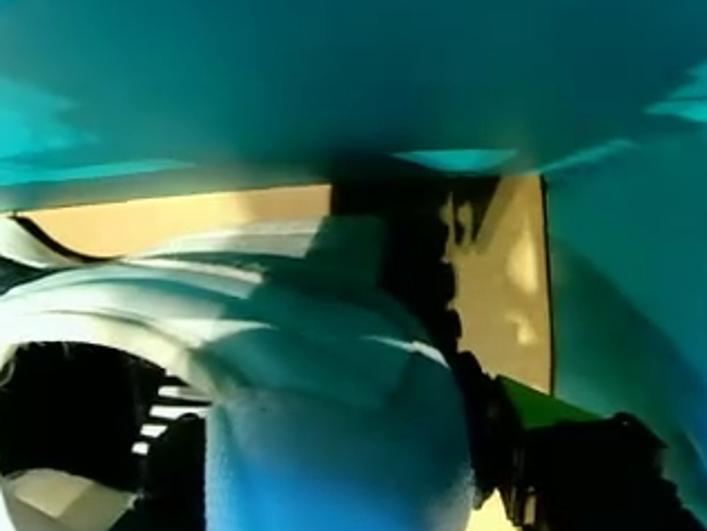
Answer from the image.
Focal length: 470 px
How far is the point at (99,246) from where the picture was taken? 16.5 centimeters.
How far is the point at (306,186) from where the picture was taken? 14.8 centimeters.
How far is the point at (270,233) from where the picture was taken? 14.8 centimeters.
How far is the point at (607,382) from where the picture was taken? 10.6 centimeters.
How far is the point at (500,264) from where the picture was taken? 14.9 centimeters.
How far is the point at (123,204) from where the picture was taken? 16.2 centimeters.
